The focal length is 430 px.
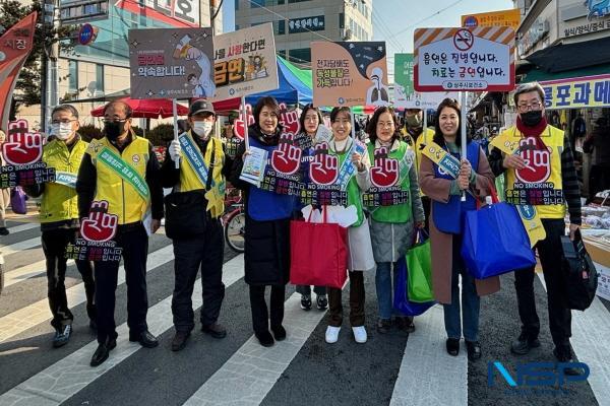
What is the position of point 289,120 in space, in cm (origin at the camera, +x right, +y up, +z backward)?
(-27, 144, -752)

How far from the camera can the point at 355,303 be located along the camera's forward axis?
3.76 metres

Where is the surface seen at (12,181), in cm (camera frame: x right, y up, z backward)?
(-229, 17, -339)

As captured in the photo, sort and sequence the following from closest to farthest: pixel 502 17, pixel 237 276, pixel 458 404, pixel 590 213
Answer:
pixel 458 404 < pixel 237 276 < pixel 590 213 < pixel 502 17

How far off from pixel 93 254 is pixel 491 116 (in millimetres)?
26718

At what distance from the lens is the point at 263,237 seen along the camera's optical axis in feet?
12.0

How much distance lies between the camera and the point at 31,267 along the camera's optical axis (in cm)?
616

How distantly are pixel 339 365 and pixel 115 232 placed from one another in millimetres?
2039

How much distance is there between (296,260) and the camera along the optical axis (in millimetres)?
3648

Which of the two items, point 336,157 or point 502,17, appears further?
point 502,17

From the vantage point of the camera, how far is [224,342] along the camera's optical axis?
3783mm

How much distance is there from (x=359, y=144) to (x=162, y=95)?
1754mm

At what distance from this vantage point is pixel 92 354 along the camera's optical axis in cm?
357

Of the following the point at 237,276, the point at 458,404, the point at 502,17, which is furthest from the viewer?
the point at 502,17

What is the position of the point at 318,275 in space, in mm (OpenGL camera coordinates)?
(113, -599, -3568)

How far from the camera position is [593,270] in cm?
325

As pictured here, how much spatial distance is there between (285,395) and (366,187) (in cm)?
176

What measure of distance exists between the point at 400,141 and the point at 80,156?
2.88m

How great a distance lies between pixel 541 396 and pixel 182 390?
8.06 ft

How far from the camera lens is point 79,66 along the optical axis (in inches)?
985

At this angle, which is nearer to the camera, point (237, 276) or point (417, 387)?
point (417, 387)

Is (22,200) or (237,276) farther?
(237,276)

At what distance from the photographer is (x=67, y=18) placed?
12.1 meters
